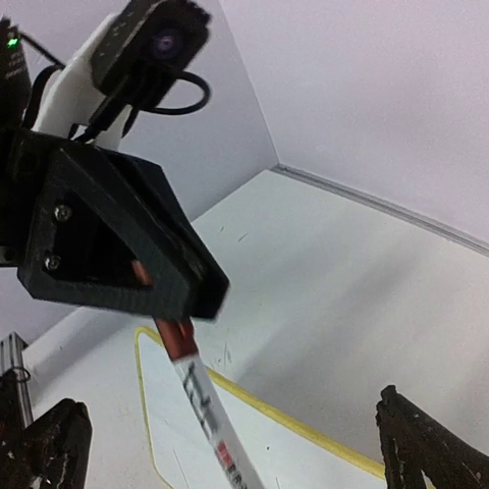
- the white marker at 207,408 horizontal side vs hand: left
